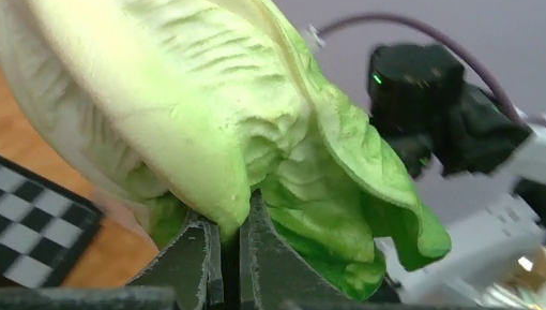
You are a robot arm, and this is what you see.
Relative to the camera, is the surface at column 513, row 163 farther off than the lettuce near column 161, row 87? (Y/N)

Y

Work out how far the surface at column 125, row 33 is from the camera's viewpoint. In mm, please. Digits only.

107

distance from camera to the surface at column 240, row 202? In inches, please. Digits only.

4.4

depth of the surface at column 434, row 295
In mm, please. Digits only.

610

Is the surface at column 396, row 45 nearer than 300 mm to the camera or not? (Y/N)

N

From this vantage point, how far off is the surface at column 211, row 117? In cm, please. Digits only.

11.0

